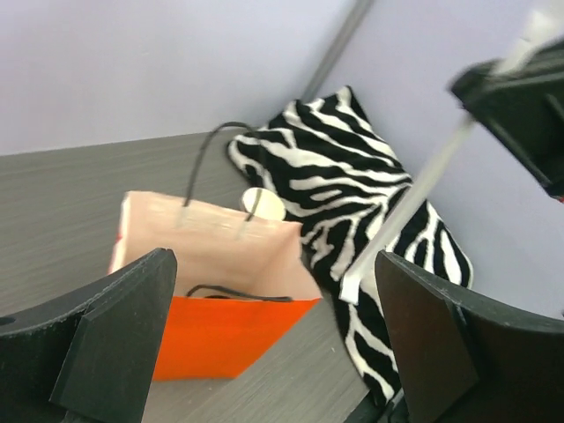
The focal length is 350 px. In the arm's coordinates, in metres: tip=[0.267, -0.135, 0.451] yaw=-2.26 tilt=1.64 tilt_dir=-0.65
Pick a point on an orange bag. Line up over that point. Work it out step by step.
Orange bag: at (214, 337)
Where the gripper would land: below the picture
Offset right in the picture ≈ 0.047 m
Offset up in the picture ≈ 0.079 m
Picture right, in the arm's axes = (cos(yaw), sin(yaw)) = (cos(-2.26), sin(-2.26)) = (-0.636, -0.772)
Picture up, in the arm's axes = (-sin(yaw), cos(yaw)) = (0.772, -0.636)
Move = offset right × picture right + offset up × picture up = 0.047 × (-0.636, -0.772) + 0.079 × (0.772, -0.636) = (0.031, -0.087) m
New position = tip + move = (0.267, -0.135) + (0.031, -0.087) = (0.298, -0.222) m
Distance to move = √(0.031² + (-0.087)²) = 0.092 m
Lined up to begin with (within 0.02 m)? 0.092 ≥ 0.02, so no
